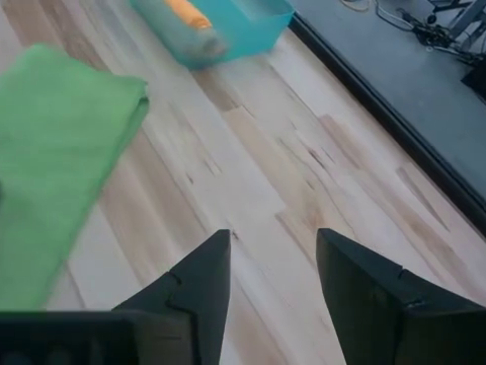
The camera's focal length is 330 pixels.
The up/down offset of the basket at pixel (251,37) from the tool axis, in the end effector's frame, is 9 cm up.
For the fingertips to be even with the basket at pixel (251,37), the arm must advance 42 cm.
